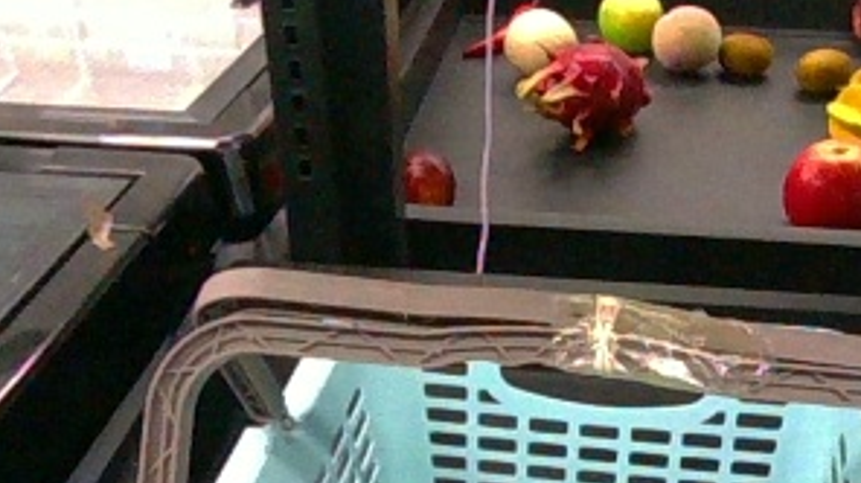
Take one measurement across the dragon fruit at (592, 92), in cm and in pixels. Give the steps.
Physical size ≈ 11.1 cm
Endpoints: (555, 58), (630, 126)
Size in pixels = √((630 - 555)² + (126 - 58)²) = 101 px
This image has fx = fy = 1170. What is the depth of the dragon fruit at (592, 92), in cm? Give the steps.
Depth = focal length × physical size / size in pixels = 1170 × 11.1 / 101 = 128.6 cm
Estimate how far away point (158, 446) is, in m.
0.381
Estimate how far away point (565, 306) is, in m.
0.377
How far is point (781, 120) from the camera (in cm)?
137.7
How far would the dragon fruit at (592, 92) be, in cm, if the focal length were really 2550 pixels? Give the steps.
Depth = focal length × physical size / size in pixels = 2550 × 11.1 / 101 = 280.2 cm
